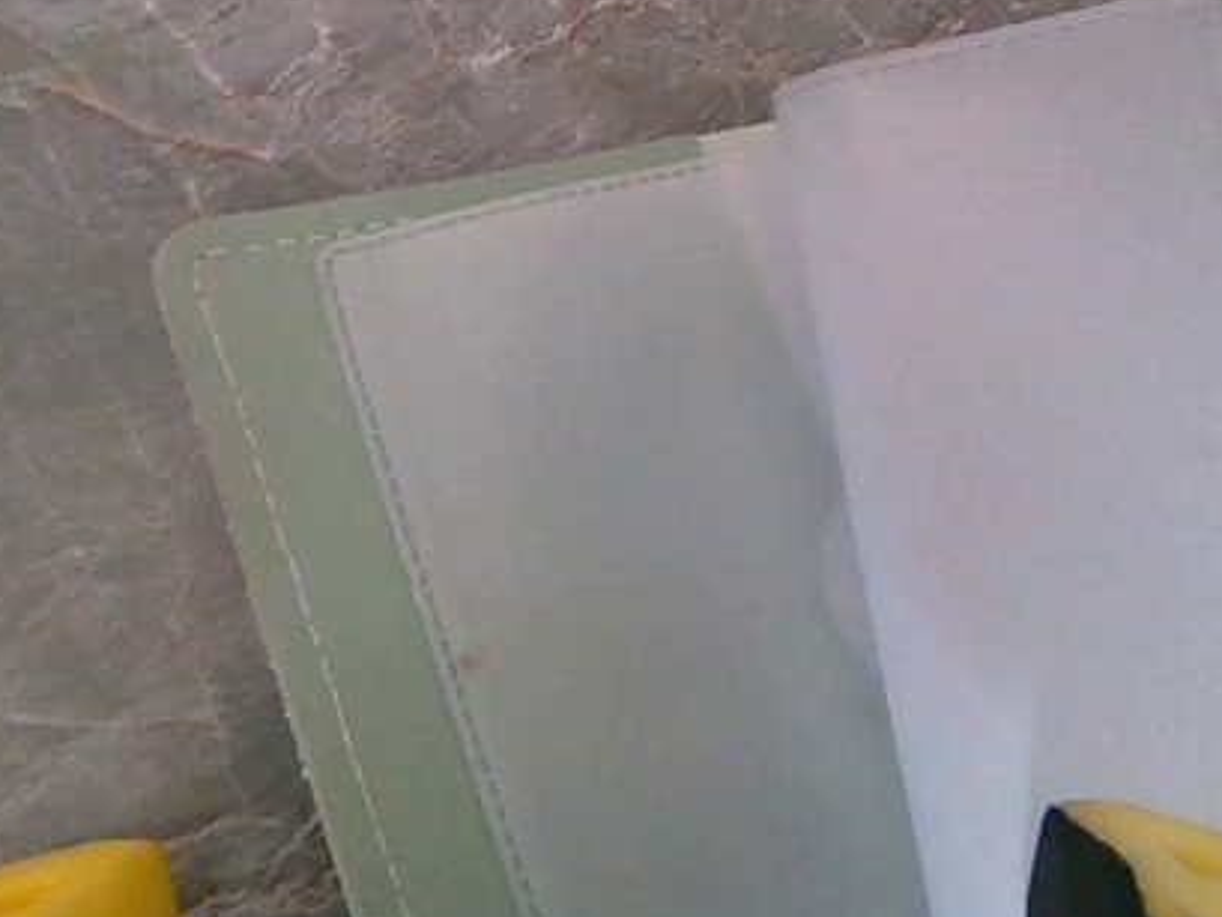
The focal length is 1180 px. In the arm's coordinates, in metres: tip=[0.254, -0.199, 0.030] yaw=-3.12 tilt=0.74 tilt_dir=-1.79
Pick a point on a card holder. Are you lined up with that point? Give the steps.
Card holder: pixel (542, 703)
Where the gripper would land if it went straight down: (563, 851)
Gap right in the image ≈ -0.002 m
Gap up in the image ≈ 0.013 m
Image right, in the arm's axes = (cos(yaw), sin(yaw)) = (cos(-3.12), sin(-3.12)) = (-1.000, -0.022)
Image up, in the arm's axes = (-sin(yaw), cos(yaw)) = (0.022, -1.000)
Move = gap right × image right + gap up × image up = -0.002 × (-1.000, -0.022) + 0.013 × (0.022, -1.000) = (0.002, -0.013) m
New position = tip + move = (0.254, -0.199) + (0.002, -0.013) = (0.256, -0.212) m
Length of the move = √(0.002² + (-0.013)²) = 0.013 m
Lined up (within 0.02 m)? 0.013 < 0.02, so yes
